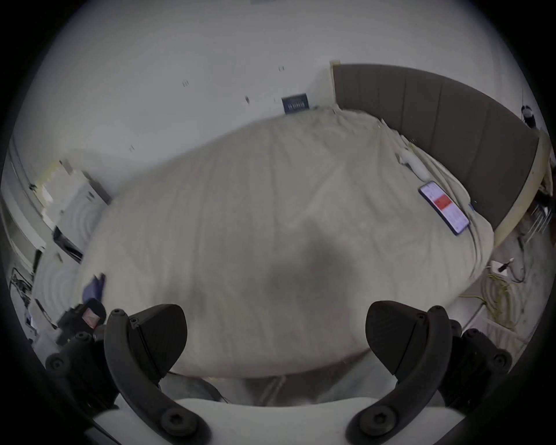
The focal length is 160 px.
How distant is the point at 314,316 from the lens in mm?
239

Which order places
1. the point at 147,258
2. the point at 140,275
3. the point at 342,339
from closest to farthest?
the point at 342,339, the point at 140,275, the point at 147,258

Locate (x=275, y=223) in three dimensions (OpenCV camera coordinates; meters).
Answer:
(-0.005, 0.001, 0.359)

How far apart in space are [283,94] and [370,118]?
63.9 centimetres

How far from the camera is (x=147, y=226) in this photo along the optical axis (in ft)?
1.463

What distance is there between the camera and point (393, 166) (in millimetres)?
382

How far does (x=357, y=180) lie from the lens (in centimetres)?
37.8

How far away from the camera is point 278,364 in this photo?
7.88 inches

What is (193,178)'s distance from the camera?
55.3 cm

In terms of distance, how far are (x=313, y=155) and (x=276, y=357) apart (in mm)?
514

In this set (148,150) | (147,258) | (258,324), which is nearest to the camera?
(258,324)

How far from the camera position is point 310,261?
29.6 cm

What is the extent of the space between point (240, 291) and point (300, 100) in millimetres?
1174

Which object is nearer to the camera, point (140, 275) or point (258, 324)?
point (258, 324)

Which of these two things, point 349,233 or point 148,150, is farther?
point 148,150

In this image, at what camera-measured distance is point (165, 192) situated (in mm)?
546

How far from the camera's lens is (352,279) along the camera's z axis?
0.851ft

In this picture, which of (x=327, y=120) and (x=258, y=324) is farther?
(x=327, y=120)

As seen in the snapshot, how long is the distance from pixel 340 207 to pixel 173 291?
0.420 metres

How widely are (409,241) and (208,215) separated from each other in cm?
47.9

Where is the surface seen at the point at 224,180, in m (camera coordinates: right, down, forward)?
(-0.171, -0.135, 0.495)

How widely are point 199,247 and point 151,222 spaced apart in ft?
0.882

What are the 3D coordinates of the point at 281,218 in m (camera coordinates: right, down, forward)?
(0.009, -0.010, 0.363)
